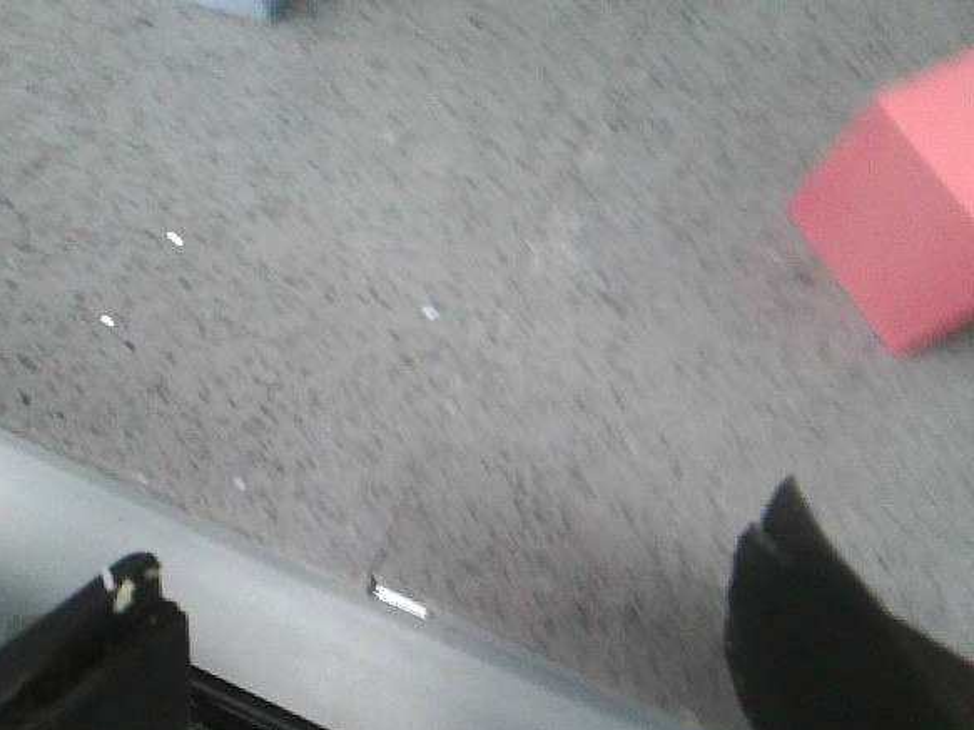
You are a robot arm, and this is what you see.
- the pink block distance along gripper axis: 5.2 inches
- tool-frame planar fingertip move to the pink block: 4.8 inches right and 1.4 inches up
